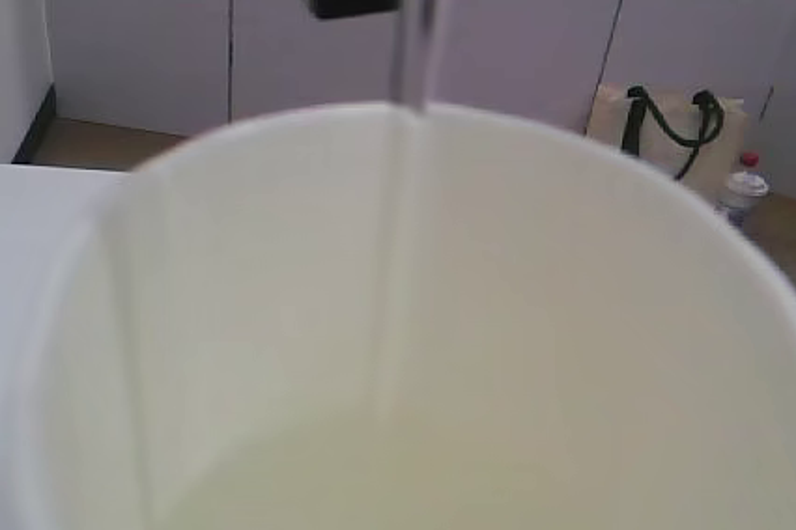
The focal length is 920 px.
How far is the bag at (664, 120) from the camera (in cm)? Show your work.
Physical span ~ 34.5 cm
Edge pixels: (599, 87), (737, 157)
Span in pixels = sqrt((737 - 599)**2 + (157 - 87)**2) = 155 px
Depth = focal length * physical span / span in pixels = 920 * 34.5 / 155 = 204.8 cm
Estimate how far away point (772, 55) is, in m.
1.95
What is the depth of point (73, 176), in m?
0.46
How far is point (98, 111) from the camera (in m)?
1.88
